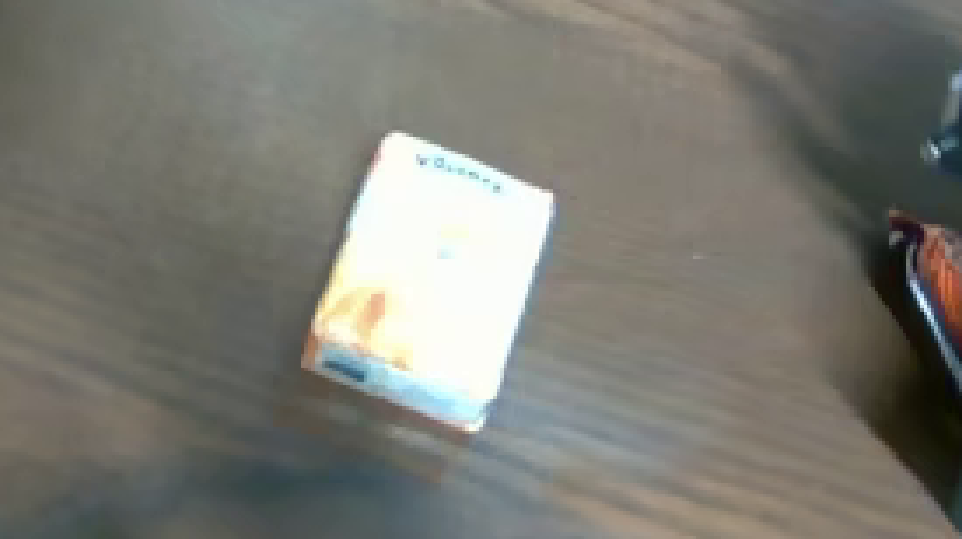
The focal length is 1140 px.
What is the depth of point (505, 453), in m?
0.31
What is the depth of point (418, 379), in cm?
29.8
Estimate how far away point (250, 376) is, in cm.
31.1
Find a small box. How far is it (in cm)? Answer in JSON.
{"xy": [435, 271], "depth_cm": 31.1}
